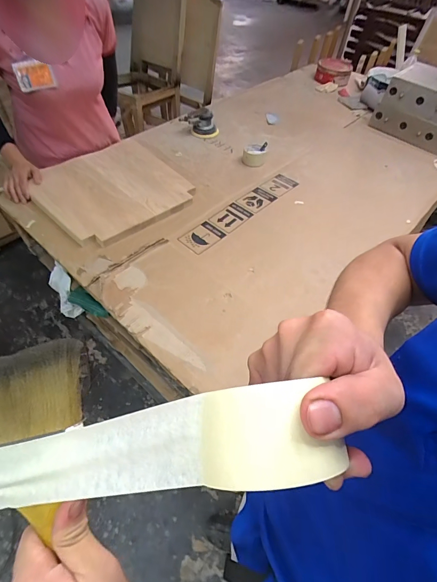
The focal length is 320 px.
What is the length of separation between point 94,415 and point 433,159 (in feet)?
5.83

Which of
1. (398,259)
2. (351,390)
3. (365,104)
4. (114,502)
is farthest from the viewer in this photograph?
(365,104)

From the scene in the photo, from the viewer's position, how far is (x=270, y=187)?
1.09 metres

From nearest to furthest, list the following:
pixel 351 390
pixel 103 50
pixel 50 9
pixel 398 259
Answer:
pixel 351 390 → pixel 398 259 → pixel 50 9 → pixel 103 50

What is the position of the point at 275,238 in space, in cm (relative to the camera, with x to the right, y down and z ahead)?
(16.9, -15.7, 94.1)

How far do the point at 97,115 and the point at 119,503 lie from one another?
1434mm

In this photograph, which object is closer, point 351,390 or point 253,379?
point 351,390

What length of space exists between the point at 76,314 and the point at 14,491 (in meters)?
1.01

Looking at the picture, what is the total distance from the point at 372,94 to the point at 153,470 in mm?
1918

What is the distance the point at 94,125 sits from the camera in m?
1.12

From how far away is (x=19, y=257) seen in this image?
1.93 metres

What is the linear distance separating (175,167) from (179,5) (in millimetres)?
1589

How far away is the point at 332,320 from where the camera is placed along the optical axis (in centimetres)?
18.0

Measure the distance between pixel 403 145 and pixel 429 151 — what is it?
0.331 feet

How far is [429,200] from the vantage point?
1.07 metres

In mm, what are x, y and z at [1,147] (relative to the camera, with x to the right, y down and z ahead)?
(-685, -453, 995)

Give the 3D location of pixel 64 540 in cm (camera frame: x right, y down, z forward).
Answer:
(-10.4, 16.8, 21.2)

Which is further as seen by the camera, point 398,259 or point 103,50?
point 103,50

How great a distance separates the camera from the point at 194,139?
4.238ft

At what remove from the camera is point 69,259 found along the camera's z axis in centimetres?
83.5

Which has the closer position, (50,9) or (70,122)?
(50,9)

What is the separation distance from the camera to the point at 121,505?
3.973 feet

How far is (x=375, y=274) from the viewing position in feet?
1.15
